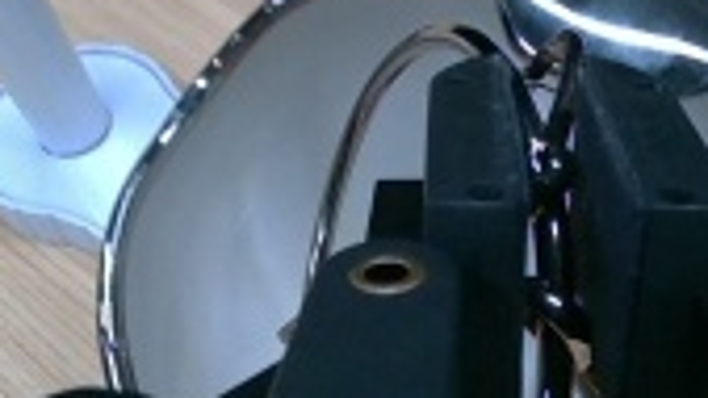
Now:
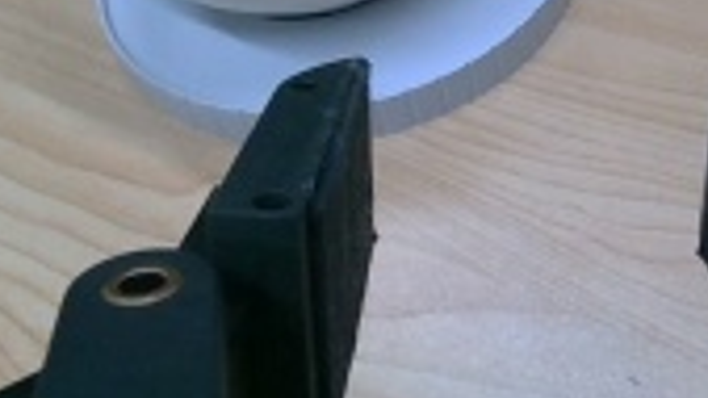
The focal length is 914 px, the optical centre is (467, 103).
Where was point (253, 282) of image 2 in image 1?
on the gripper
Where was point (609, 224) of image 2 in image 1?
out of view
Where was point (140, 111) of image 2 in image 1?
out of view
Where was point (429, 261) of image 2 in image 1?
out of view
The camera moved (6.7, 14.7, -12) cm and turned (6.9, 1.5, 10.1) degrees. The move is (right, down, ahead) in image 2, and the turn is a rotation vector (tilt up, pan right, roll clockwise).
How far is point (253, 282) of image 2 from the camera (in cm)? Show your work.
Same point in image 1: it moves with the camera, so can't triangulate
Depth ≈ 7.5 cm
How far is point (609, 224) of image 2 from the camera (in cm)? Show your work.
Same point in image 1: out of view, so can't triangulate
Depth ≈ 24.5 cm
